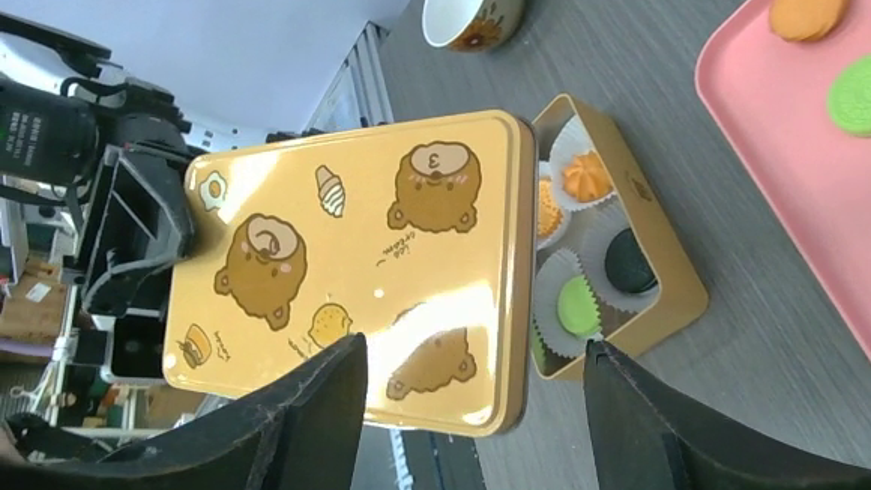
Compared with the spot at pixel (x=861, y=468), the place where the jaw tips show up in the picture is higher.
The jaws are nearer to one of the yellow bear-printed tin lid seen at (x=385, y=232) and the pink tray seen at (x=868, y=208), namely the yellow bear-printed tin lid.
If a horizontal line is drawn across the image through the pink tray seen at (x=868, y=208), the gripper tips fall below it.
